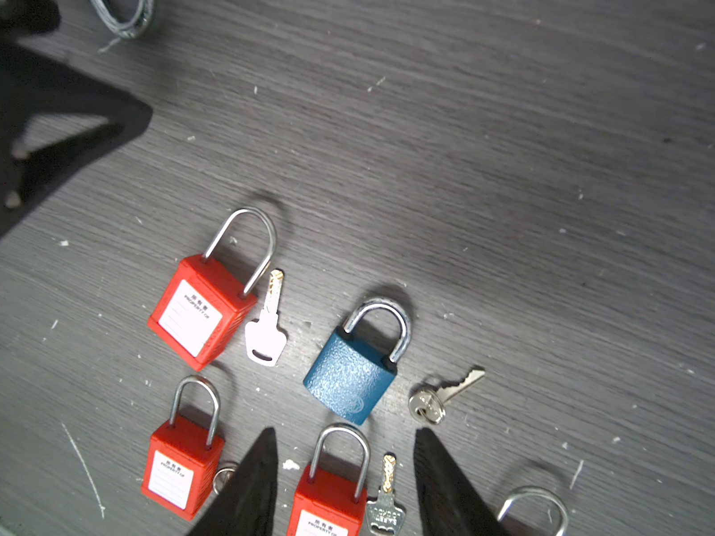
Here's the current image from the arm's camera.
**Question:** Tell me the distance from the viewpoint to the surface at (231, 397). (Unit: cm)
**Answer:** I'd say 18.3 cm.

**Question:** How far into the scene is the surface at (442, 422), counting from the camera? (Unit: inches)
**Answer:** Estimated at 6.2 in.

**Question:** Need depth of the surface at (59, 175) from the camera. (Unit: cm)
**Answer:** Around 11.4 cm.

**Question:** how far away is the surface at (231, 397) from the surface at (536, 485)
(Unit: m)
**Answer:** About 0.174 m apart.

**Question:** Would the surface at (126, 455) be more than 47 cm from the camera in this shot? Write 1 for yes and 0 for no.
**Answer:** 0

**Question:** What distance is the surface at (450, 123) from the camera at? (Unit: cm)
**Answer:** About 13.2 cm from the camera.

